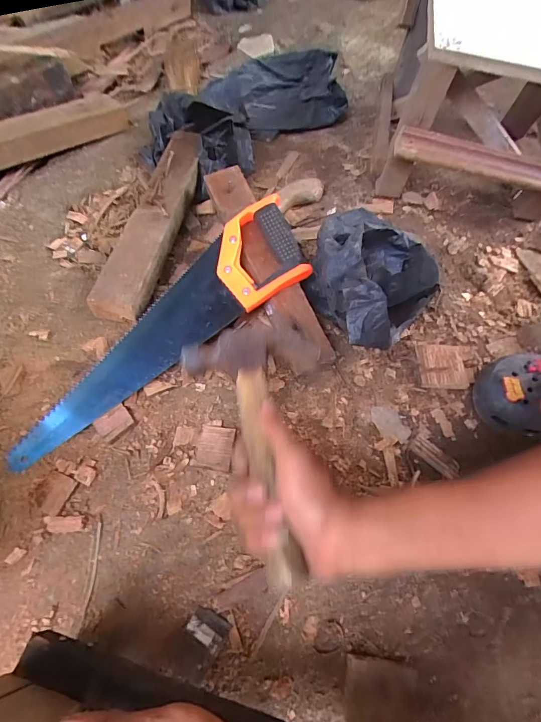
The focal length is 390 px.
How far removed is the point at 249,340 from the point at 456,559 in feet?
0.791

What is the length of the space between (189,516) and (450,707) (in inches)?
11.36

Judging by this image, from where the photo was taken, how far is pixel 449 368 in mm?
497

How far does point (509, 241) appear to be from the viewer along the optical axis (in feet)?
2.118

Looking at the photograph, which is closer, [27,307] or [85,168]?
[27,307]

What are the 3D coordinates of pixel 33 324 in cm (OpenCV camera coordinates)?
(-30.3, -4.6, 49.3)

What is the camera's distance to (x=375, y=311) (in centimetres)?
37.5

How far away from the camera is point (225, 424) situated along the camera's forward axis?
448mm

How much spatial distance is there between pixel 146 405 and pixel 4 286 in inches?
10.61

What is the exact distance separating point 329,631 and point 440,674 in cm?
10.3

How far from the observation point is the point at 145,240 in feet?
1.703

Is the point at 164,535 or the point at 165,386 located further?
the point at 165,386

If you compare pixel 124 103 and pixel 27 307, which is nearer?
pixel 27 307

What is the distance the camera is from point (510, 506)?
0.875ft

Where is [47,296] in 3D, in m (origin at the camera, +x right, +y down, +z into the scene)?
(-0.297, -0.086, 0.516)

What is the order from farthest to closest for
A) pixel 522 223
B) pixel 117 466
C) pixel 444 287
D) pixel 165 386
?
pixel 522 223
pixel 444 287
pixel 165 386
pixel 117 466

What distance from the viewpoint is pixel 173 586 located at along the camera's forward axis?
37.2 centimetres

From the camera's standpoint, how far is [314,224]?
2.031 ft

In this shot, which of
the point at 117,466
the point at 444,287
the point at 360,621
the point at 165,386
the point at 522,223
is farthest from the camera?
the point at 522,223

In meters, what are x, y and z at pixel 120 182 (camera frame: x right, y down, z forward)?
(-0.247, -0.293, 0.635)

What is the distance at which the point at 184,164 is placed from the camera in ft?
1.936

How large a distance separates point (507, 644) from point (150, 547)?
1.165ft

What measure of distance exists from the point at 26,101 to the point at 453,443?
80.6 cm
